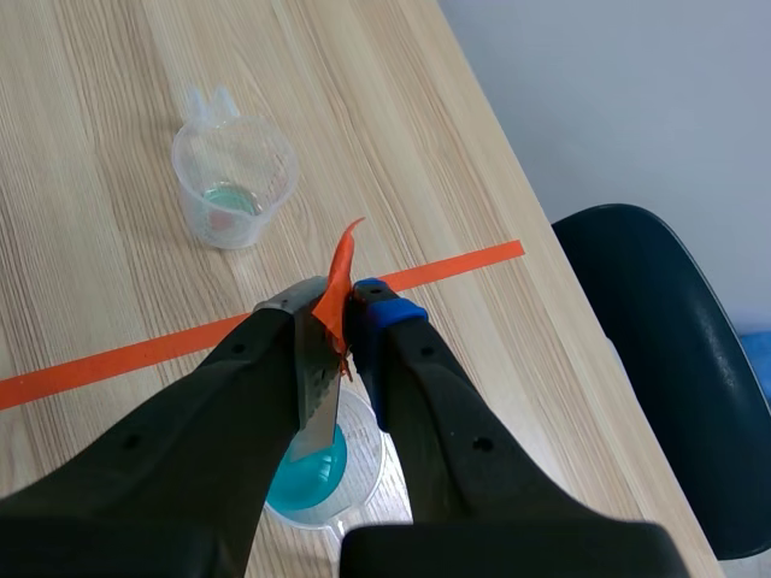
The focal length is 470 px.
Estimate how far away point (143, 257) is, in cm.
39.6
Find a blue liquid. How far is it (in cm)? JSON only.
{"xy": [304, 482], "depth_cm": 36.7}
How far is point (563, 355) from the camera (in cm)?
54.7
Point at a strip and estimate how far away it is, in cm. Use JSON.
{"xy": [25, 388], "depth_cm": 33.1}
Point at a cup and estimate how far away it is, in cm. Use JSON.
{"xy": [234, 161], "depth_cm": 43.7}
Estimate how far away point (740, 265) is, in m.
1.22
